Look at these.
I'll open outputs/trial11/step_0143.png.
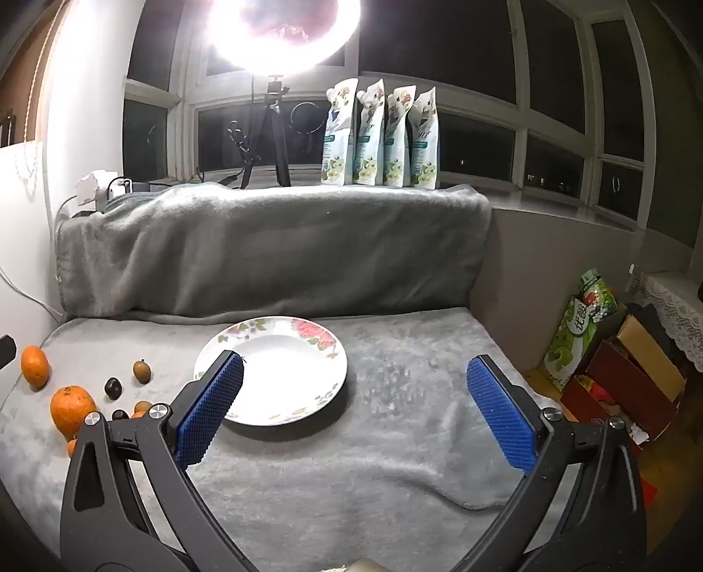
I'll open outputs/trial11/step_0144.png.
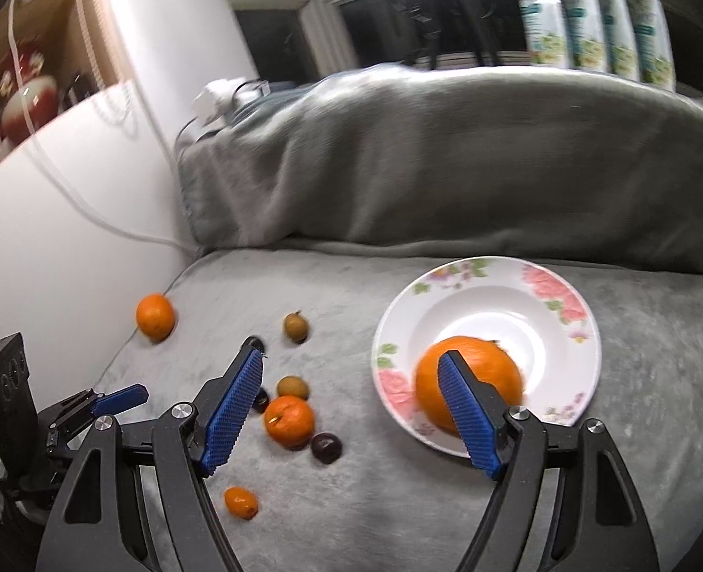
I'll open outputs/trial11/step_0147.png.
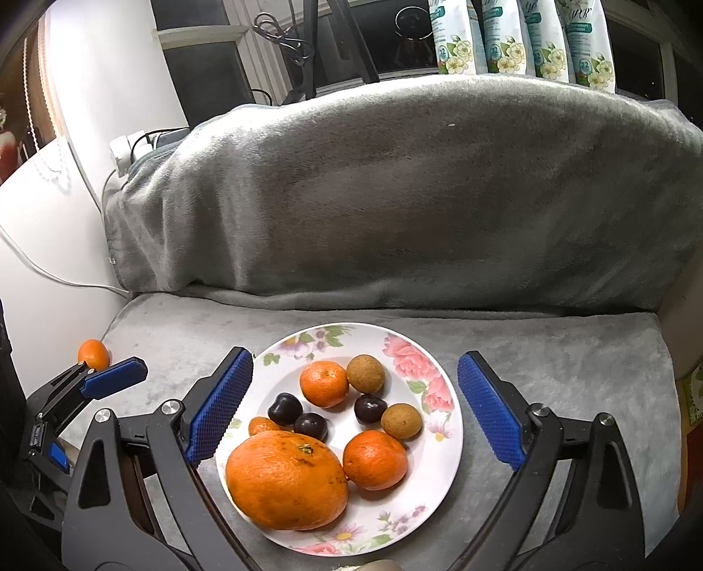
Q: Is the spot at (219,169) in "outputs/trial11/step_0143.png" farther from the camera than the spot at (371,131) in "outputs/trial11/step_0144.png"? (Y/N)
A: Y
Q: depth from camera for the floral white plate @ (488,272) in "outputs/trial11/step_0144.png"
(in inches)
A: 9.7 inches
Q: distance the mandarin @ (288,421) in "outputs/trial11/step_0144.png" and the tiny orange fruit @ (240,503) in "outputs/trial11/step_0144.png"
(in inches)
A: 3.1 inches
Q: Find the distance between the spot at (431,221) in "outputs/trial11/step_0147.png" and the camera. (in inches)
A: 7.4 inches
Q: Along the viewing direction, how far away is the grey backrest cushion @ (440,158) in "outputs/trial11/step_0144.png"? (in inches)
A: 9.6 inches
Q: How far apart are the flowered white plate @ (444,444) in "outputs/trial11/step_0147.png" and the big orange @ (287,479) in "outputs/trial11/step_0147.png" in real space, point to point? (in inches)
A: 3.6 inches
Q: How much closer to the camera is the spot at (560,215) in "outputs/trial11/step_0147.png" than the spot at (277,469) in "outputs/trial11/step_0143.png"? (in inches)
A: 1.8 inches
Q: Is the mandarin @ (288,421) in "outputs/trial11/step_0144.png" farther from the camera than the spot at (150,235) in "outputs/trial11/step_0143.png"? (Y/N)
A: N
